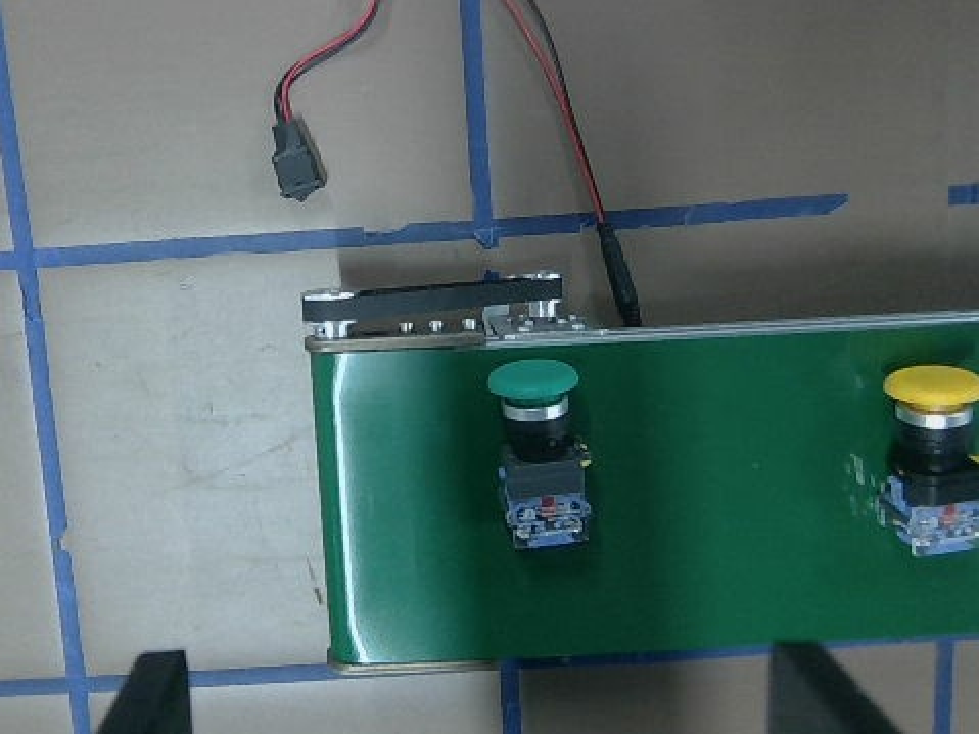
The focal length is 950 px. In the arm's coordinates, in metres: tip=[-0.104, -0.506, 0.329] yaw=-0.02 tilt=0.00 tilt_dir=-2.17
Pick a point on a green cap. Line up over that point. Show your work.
Green cap: pixel (530, 383)
Spot straight below the gripper: (430, 386)
Error right in the image ≈ 0.044 m
Error up in the image ≈ 0.003 m
Image right, in the arm's axes = (cos(yaw), sin(yaw)) = (cos(-0.02), sin(-0.02)) = (1.000, -0.020)
Image up, in the arm's axes = (-sin(yaw), cos(yaw)) = (0.020, 1.000)
Move = error right × image right + error up × image up = 0.044 × (1.000, -0.020) + 0.003 × (0.020, 1.000) = (0.044, 0.002) m
Goal = tip + move = (-0.104, -0.506) + (0.044, 0.002) = (-0.060, -0.504) m
Distance to move = √(0.044² + 0.002²) = 0.044 m
Lined up to begin with (within 0.02 m)? 0.044 ≥ 0.02, so no
